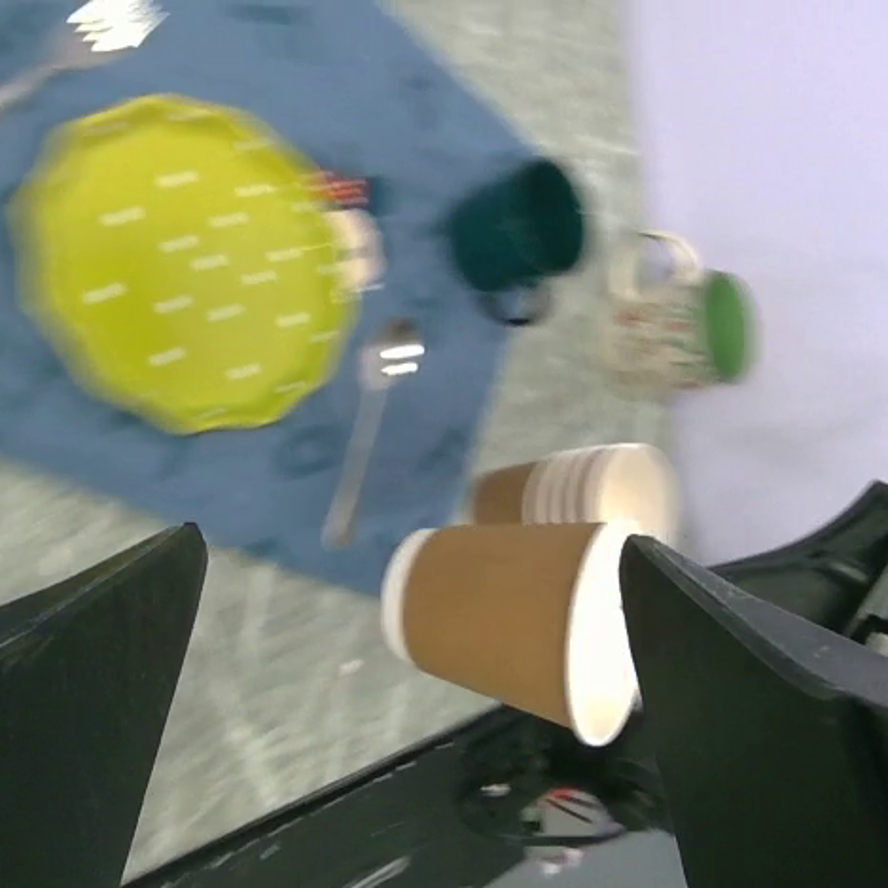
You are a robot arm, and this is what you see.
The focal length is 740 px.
If the dark green mug were perfectly sharp in this shot, would any blur on the tan cup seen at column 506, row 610 come from it being in front of the focus or behind the focus?
Options: in front of the focus | behind the focus

in front of the focus

A gripper heading camera-left to come level with the dark green mug halts here. Which error is this, overshot or stopped short?
Options: overshot | stopped short

overshot

When handing tools across in bottom-to-top image order, which of the tan cup or the dark green mug passes over last?
Options: the dark green mug | the tan cup

the dark green mug

When painting this scene from back to front, would the dark green mug be painted before the tan cup?
Options: yes | no

yes

